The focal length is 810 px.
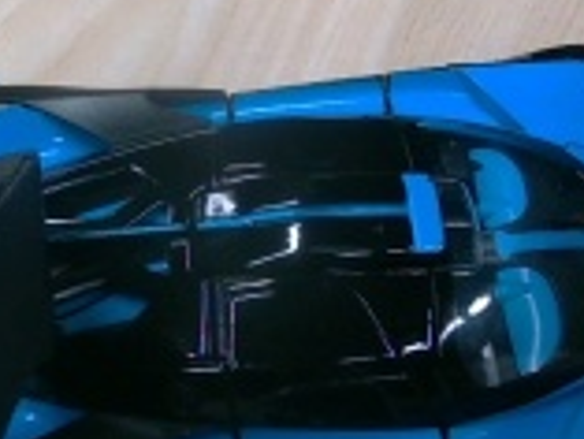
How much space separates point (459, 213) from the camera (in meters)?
0.097

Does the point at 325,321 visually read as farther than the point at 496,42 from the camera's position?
No

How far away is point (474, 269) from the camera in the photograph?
96 millimetres

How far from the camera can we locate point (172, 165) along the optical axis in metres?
0.100

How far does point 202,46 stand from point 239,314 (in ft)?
0.283

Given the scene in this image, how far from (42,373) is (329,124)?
4.6 cm

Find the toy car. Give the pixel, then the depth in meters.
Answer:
(314,306), 0.091 meters

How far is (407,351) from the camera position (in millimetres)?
90

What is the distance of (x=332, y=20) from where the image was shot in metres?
0.165

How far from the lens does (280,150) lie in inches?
3.98

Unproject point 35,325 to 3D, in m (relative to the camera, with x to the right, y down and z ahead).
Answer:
(-0.028, 0.011, 0.087)

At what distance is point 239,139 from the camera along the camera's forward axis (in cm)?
10.3

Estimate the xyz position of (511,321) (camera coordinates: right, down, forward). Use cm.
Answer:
(2.7, 1.2, 10.2)

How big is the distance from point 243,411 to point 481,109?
0.050m

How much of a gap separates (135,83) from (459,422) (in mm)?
94

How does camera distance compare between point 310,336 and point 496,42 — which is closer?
point 310,336

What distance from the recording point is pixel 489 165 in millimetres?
103
